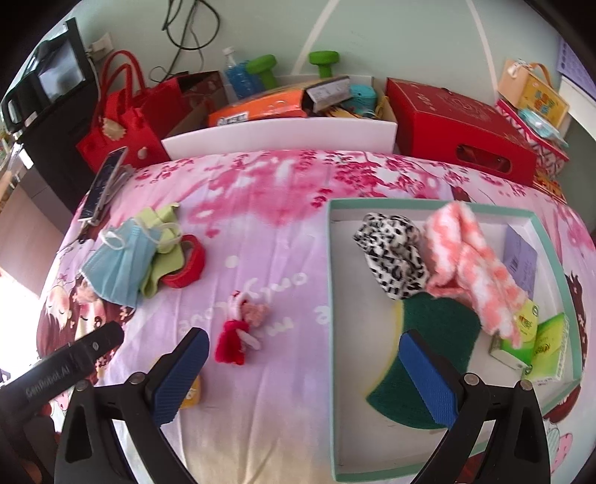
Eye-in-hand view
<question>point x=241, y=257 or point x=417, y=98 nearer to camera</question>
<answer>Point x=241, y=257</answer>
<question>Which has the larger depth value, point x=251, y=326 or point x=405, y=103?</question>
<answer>Point x=405, y=103</answer>
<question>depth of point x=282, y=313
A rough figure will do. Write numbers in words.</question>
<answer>One hundred eighty-nine millimetres</answer>
